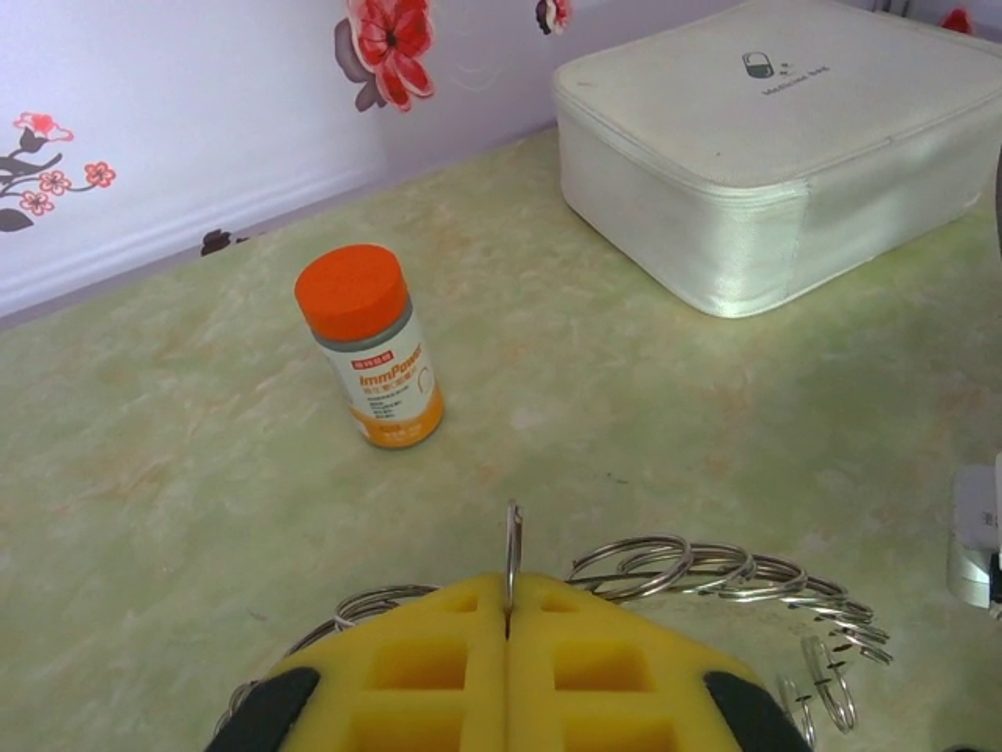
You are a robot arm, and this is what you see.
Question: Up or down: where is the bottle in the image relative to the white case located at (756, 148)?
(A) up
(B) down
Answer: (B)

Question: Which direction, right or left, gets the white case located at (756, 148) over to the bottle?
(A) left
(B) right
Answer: (A)

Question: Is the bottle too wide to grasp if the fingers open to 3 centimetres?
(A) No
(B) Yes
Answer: (B)

